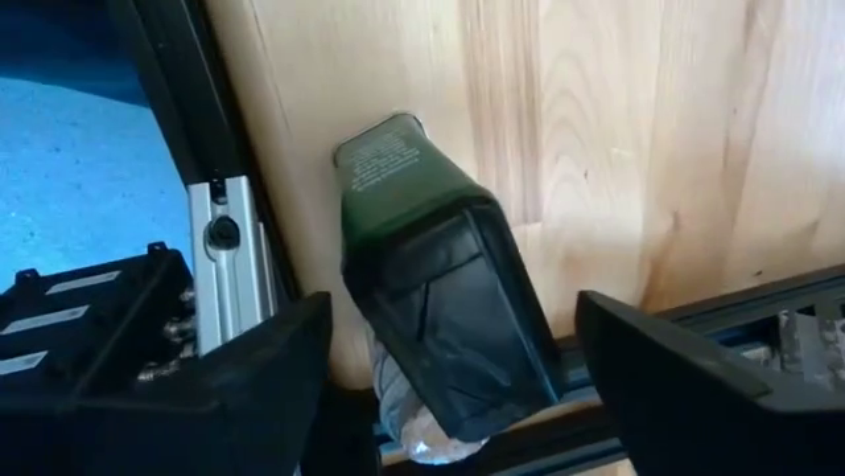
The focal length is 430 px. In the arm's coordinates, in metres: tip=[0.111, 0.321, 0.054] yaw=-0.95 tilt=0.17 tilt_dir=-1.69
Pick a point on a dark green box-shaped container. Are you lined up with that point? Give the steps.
Dark green box-shaped container: at (436, 291)
Spot straight below the gripper: (462, 312)
Error right in the image ≈ -0.011 m
Error up in the image ≈ 0.023 m
Image right, in the arm's axes = (cos(yaw), sin(yaw)) = (cos(-0.95), sin(-0.95)) = (0.582, -0.813)
Image up, in the arm's axes = (-sin(yaw), cos(yaw)) = (0.813, 0.582)
Move = error right × image right + error up × image up = -0.011 × (0.582, -0.813) + 0.023 × (0.813, 0.582) = (0.012, 0.022) m
Goal = tip + move = (0.111, 0.321) + (0.012, 0.022) = (0.123, 0.343) m
Length of the move = √(0.012² + 0.022²) = 0.025 m
Lined up (within 0.02 m)? 0.025 ≥ 0.02, so no
